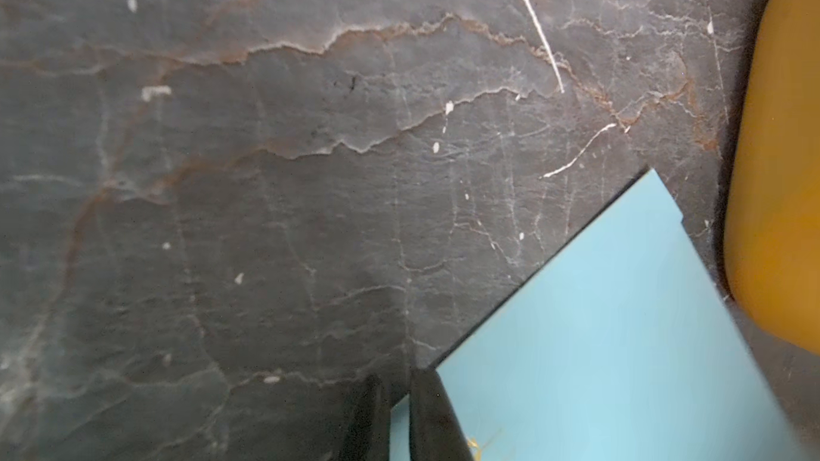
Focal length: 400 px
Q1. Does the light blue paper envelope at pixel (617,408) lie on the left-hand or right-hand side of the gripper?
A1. Right.

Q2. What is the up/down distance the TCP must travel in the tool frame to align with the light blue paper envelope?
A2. 4.0 cm down.

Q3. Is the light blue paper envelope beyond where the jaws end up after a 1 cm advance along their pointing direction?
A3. Yes.

